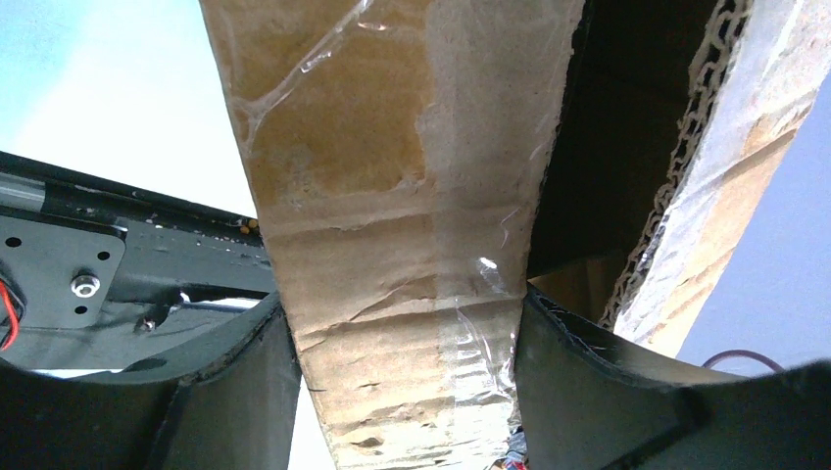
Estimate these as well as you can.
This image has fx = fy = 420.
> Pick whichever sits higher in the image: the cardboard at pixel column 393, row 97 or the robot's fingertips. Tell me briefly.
The cardboard at pixel column 393, row 97 is higher in the image.
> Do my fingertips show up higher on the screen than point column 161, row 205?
No.
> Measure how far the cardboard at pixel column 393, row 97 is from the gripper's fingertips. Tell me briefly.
The fingertips are 3.3 inches from the cardboard at pixel column 393, row 97.
